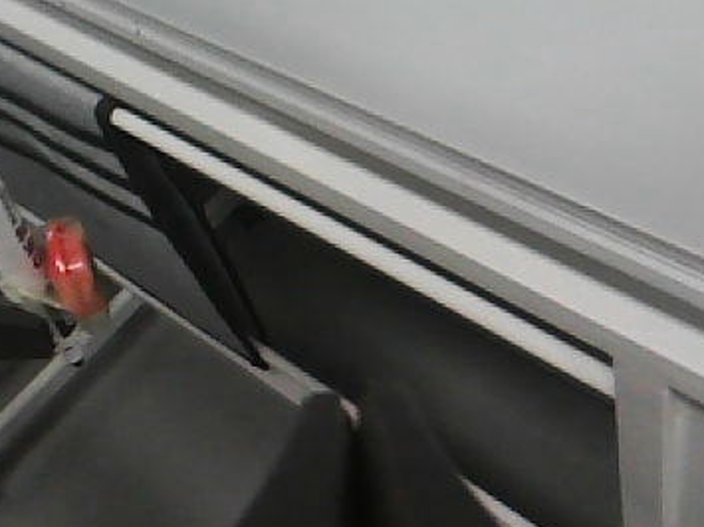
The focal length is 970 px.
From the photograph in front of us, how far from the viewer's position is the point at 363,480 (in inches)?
3.71

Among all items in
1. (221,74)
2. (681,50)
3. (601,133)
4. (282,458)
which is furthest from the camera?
(221,74)

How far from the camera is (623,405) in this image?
358 mm

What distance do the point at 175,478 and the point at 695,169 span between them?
0.92 m

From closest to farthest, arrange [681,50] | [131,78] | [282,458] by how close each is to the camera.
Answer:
[282,458] → [681,50] → [131,78]

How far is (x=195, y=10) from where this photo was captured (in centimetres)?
33.9

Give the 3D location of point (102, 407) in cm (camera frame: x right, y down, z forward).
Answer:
(-29.1, 16.6, 114.9)

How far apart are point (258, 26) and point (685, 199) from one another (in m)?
0.15

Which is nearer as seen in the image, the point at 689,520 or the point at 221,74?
the point at 221,74

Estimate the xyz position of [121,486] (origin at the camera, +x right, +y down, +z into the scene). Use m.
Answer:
(-0.252, 0.243, 1.089)

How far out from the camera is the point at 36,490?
1.12 meters

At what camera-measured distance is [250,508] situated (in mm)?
87

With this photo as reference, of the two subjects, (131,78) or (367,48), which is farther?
(131,78)

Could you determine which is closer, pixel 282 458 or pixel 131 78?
pixel 282 458

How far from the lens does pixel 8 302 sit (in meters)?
0.28

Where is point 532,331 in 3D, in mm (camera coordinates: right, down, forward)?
(67, 25, 363)

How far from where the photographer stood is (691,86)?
225 mm

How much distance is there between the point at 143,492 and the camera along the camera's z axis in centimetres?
108.0

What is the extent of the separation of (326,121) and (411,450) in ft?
0.79

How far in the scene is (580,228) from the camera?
0.996 ft

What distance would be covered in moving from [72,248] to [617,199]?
0.486 ft

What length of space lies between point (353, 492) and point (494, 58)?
189 mm

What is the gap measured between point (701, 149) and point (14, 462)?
3.446 ft
